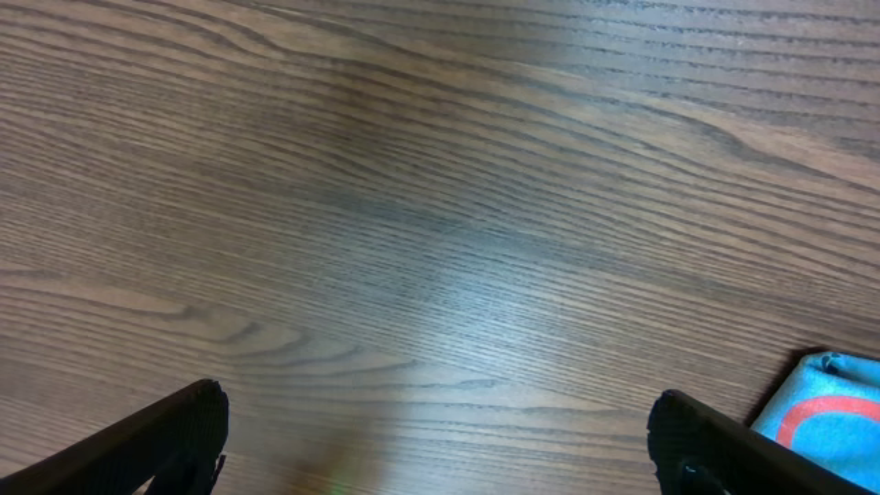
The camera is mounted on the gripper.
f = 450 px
Horizontally, the cloth at (820, 414) is offset from the gripper to the right.
Counting only the direction the gripper points, the cloth at (820, 414) is ahead of the jaw tips by ten centimetres.
For the fingers to point right at the cloth at (820, 414), the wrist-cam view says move down.
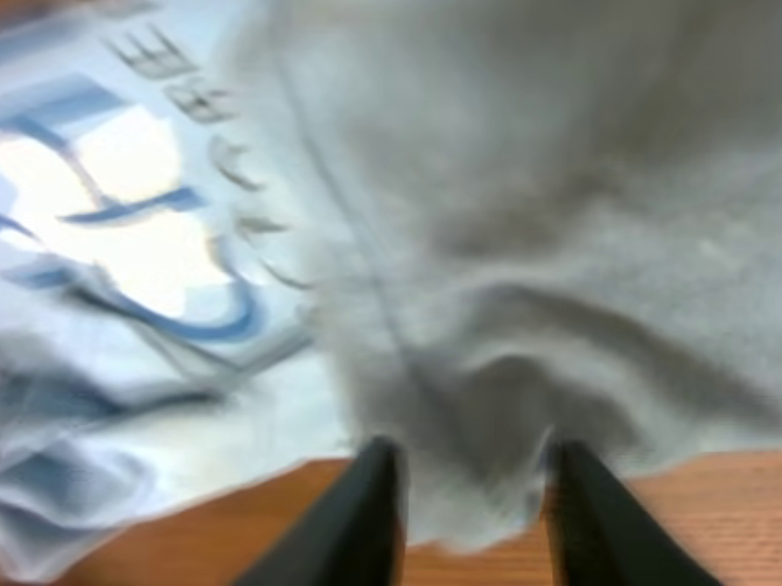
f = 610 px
Horizontally, the cloth at (109, 389) is offset from the gripper to the left.
Counting only the direction the gripper points, the cloth at (109, 389) is ahead of the jaw tips by twelve centimetres.
